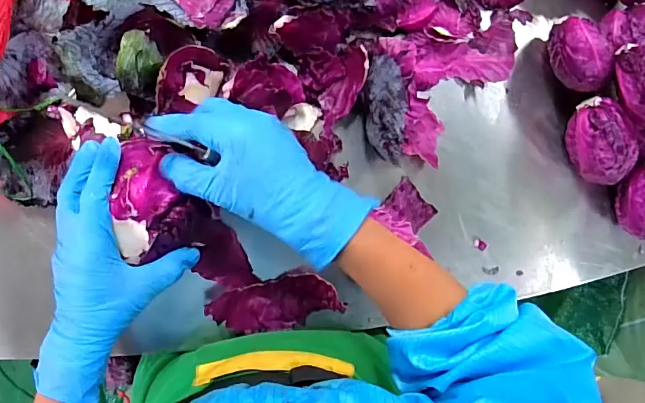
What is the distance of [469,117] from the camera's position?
0.523 metres

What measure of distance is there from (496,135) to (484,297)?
26.9 centimetres

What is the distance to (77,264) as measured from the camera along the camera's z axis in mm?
309

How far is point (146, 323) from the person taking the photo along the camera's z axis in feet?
1.942

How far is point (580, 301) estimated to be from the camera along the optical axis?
989 mm

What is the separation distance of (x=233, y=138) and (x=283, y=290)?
20.6 cm

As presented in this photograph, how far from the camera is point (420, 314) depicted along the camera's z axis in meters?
0.337

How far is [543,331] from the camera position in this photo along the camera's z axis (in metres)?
0.301

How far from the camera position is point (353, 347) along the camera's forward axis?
438 millimetres

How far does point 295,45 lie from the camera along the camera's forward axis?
0.442 m

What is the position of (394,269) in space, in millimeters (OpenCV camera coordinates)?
(53, 48, 334)

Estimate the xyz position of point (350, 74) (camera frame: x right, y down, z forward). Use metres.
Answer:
(0.032, -0.125, 0.454)

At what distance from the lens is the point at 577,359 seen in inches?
10.95

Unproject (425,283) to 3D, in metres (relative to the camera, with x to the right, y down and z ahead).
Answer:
(0.077, 0.058, 0.333)

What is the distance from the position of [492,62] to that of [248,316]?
39.0 centimetres
